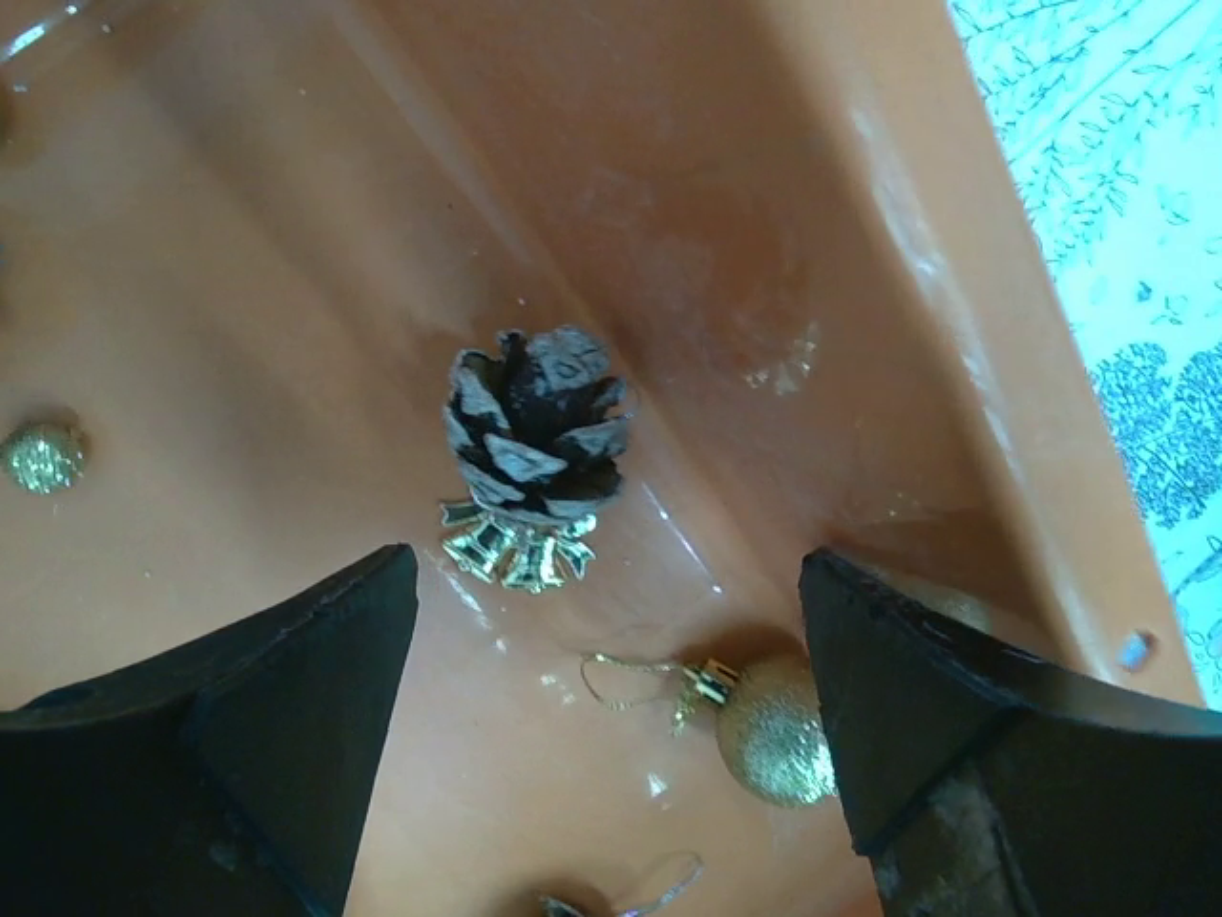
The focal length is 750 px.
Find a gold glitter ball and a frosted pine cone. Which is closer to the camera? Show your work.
Gold glitter ball: pixel (779, 728), depth: about 18.5 cm
Frosted pine cone: pixel (535, 436), depth: about 15.1 cm
Depths: 15.1 < 18.5
Closer to the camera: frosted pine cone
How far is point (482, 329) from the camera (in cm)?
16.5
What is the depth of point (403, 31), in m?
0.140
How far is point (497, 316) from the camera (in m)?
0.165
